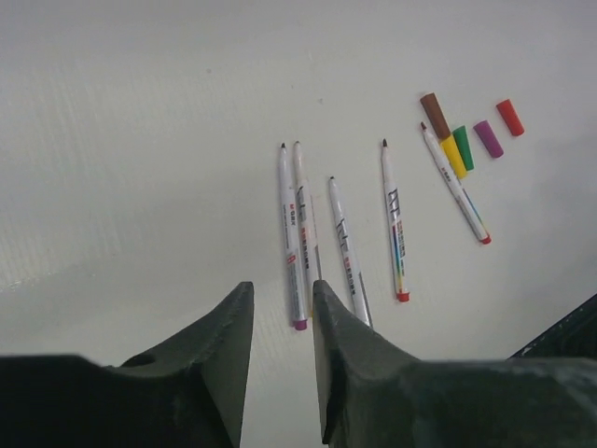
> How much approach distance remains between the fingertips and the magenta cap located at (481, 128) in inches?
8.8
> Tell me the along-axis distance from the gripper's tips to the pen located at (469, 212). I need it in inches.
6.2
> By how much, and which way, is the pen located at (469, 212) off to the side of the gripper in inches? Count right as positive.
+6.5
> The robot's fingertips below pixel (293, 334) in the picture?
no
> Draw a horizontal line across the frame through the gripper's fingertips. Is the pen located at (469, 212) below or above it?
above
